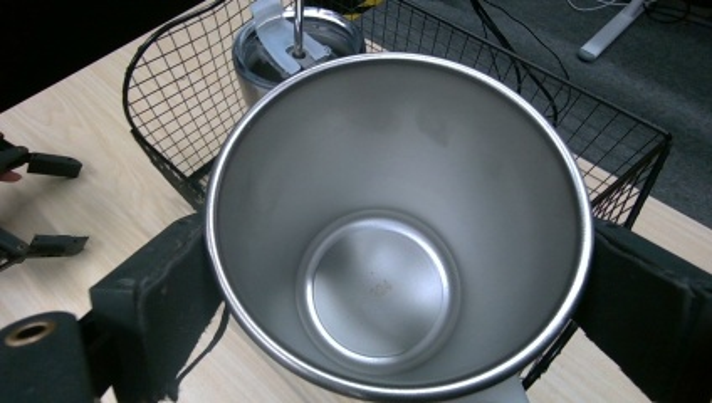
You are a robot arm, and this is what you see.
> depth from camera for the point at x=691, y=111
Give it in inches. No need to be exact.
Close to 52 in.
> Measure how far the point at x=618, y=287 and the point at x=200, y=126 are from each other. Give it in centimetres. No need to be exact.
That's roughly 44 cm.
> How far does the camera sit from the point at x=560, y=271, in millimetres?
80 mm from the camera.
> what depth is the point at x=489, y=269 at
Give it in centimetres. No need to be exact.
The camera is 10 cm from the point at x=489, y=269.
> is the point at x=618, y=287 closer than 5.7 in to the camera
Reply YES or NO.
YES
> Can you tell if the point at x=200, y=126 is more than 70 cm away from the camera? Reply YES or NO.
NO
